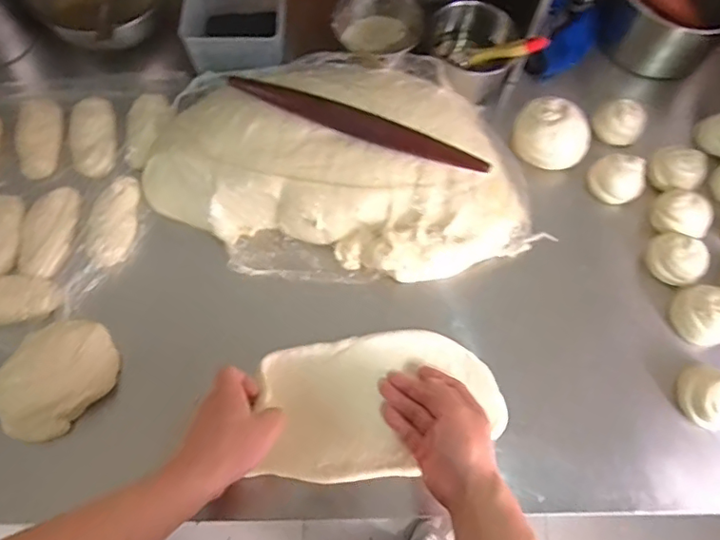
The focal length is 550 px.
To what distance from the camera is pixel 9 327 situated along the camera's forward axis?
0.639 metres

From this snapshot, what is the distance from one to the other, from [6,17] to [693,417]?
103.2cm

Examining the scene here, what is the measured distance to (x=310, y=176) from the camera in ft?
2.179

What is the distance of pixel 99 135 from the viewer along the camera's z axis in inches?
29.34

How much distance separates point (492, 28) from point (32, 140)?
2.093 ft

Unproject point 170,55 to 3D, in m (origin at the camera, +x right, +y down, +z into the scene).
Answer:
(-0.296, -0.336, 0.860)

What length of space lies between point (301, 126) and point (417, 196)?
0.168 metres

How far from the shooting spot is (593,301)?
31.67 inches

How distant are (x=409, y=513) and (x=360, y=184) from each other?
1.002 metres

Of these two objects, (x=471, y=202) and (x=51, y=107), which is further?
(x=51, y=107)

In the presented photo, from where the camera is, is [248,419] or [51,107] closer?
[248,419]

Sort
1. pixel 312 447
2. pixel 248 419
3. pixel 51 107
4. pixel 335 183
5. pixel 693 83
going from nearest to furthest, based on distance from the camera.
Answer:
pixel 248 419 → pixel 312 447 → pixel 335 183 → pixel 51 107 → pixel 693 83

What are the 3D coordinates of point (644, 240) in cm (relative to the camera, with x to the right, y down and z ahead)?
(39.2, -4.1, 75.7)

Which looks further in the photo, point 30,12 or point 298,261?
point 30,12

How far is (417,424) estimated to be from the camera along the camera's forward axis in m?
0.597

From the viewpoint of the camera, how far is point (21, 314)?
2.107ft

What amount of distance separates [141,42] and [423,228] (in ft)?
1.715

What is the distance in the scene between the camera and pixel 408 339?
2.157 feet

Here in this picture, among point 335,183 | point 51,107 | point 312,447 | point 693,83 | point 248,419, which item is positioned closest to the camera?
point 248,419

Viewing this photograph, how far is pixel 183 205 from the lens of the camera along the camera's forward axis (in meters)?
0.692

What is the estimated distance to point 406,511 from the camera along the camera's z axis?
1363mm

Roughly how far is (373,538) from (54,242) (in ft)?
3.447

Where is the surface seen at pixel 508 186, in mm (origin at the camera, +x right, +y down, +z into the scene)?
(194, -109, 717)
